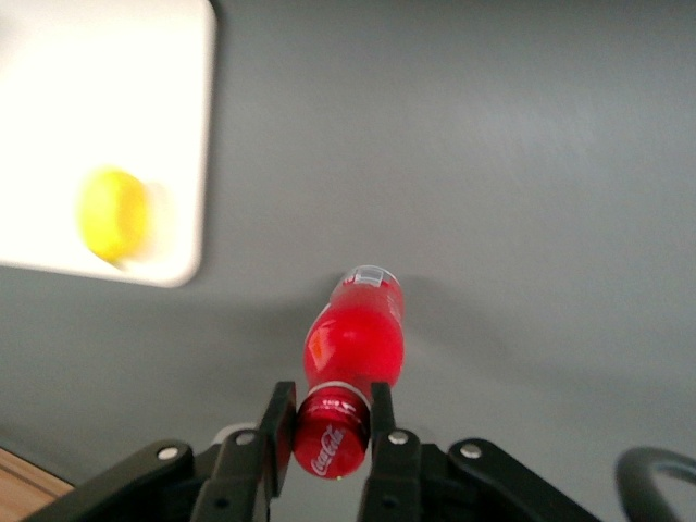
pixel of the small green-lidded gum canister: not in this picture
pixel of the cream-beige tray: (163, 129)
the yellow lemon depth value: 33.8 centimeters
distance from point (251, 32) to point (263, 237): 17.7 centimeters
small red coke bottle in frame: yes
